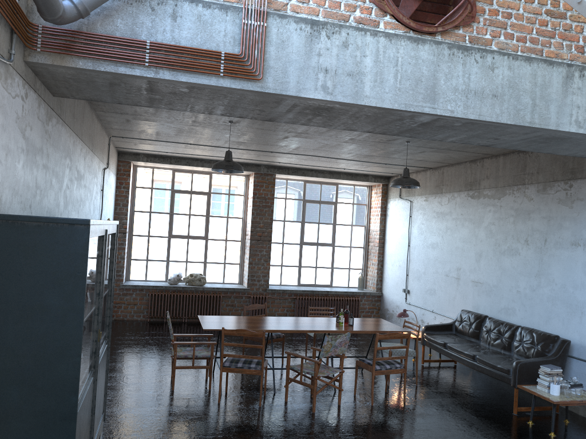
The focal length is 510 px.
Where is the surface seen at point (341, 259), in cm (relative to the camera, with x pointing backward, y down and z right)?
(-1399, 111, 133)

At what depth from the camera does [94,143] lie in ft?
25.2

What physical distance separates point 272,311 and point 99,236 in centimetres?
881

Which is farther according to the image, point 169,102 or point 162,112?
point 162,112

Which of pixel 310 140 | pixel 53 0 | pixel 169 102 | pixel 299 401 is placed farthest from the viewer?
pixel 310 140

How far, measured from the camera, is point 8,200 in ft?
11.8

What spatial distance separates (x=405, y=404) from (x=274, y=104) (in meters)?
4.65

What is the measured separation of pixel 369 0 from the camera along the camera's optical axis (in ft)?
14.8

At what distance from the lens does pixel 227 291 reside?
12323 mm

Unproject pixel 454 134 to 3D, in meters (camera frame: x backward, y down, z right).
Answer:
(-5.38, -0.90, 1.71)

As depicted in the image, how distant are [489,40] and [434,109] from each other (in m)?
0.96

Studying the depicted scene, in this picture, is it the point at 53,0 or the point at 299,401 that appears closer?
the point at 53,0

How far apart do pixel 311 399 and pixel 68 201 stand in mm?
4063

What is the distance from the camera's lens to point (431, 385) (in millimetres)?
7993

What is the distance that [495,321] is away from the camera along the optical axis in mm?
8379

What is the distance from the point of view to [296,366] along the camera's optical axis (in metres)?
6.90

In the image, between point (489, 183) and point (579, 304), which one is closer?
point (579, 304)

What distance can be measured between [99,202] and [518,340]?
7226 mm

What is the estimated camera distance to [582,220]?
7194 mm

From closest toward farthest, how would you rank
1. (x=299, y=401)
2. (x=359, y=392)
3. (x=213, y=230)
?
1. (x=299, y=401)
2. (x=359, y=392)
3. (x=213, y=230)

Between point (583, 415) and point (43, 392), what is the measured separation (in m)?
6.88

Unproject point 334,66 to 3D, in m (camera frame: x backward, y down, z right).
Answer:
(-4.31, -1.31, 0.35)

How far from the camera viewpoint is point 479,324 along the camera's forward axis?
8724 mm
